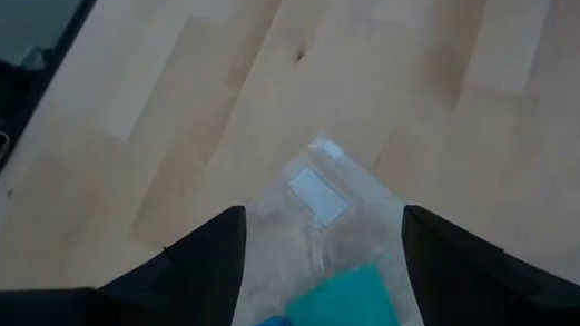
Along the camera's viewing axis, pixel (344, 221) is 269 mm out.
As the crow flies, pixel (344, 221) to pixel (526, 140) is 143 mm.
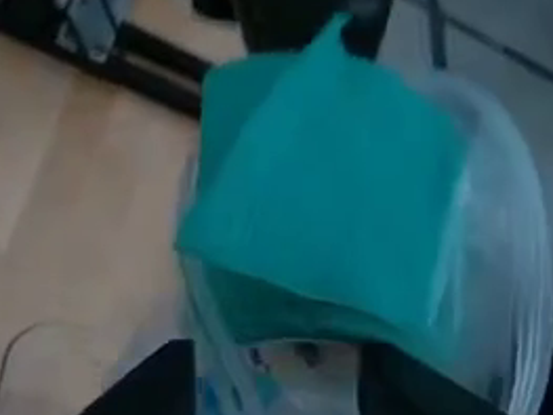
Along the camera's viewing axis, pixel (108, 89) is 671 mm out.
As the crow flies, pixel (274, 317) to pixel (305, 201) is 20 mm.
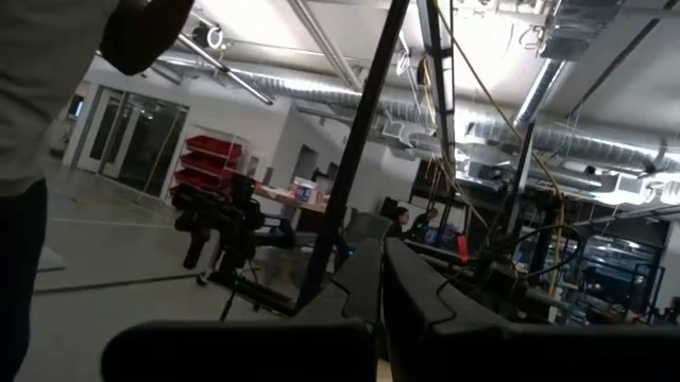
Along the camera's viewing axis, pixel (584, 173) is 4535 mm out.
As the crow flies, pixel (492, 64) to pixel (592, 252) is 3104 mm.
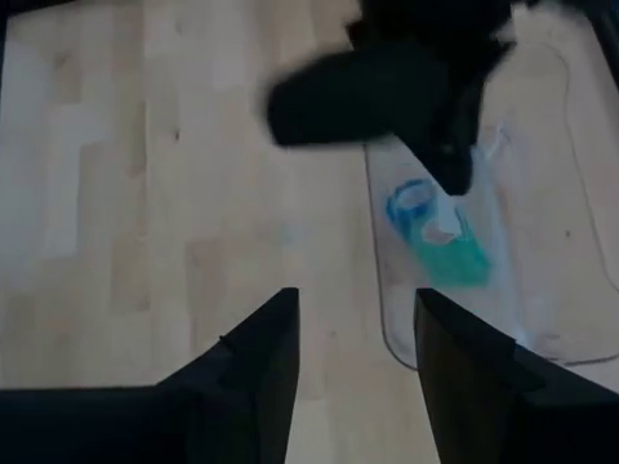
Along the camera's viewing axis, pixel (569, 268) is 386 mm out.
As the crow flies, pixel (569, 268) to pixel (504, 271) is 58 mm.
